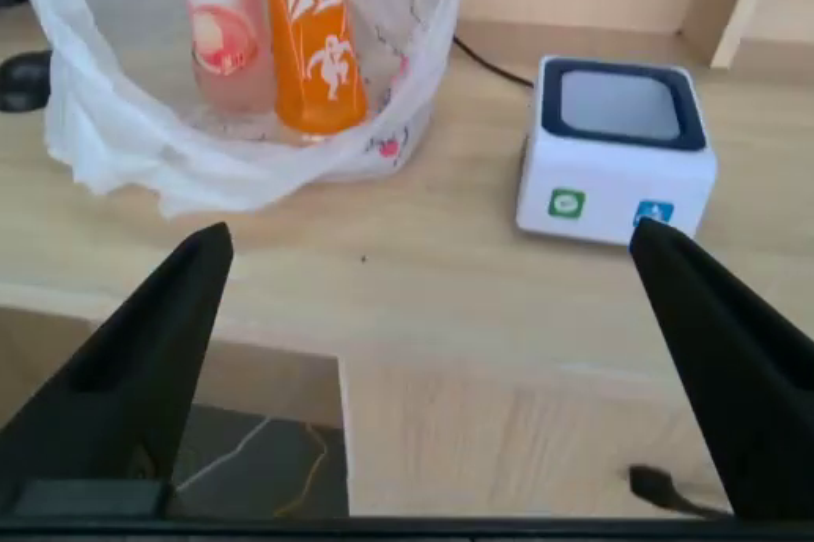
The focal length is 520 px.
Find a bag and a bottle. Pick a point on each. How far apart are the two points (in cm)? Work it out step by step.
Bag: pixel (136, 133), depth ≈ 31.1 cm
Bottle: pixel (321, 87), depth ≈ 34.8 cm
Gap in the image plane ≈ 11.4 cm
Depth gap = 34.8 - 31.1 = 3.7 cm
Distance = √(gap in the image plane² + depth gap²) = √(11.4² + 3.7²) = 12.0 cm
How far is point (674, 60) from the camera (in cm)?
52.9
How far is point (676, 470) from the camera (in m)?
0.305
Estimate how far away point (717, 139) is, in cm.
41.0
